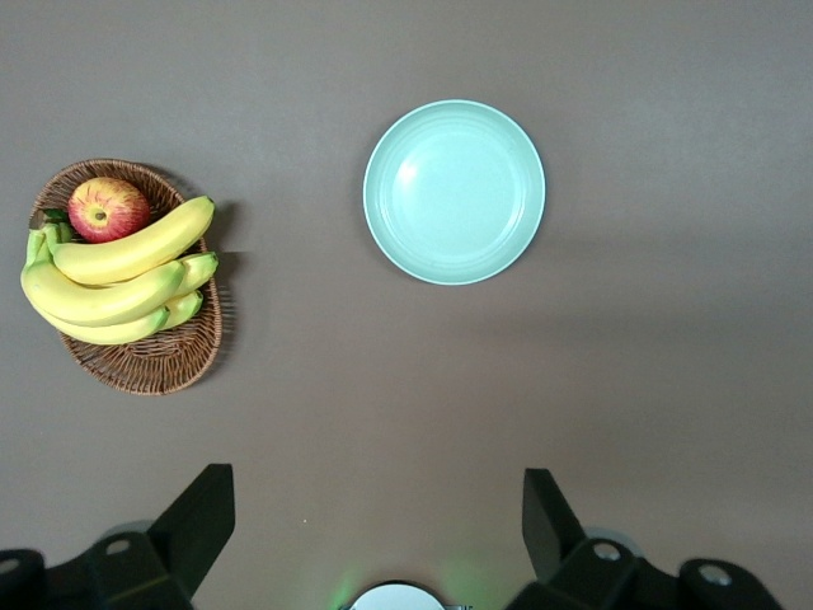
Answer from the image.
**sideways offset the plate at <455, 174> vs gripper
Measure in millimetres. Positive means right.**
+60

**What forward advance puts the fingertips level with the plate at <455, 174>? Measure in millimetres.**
406

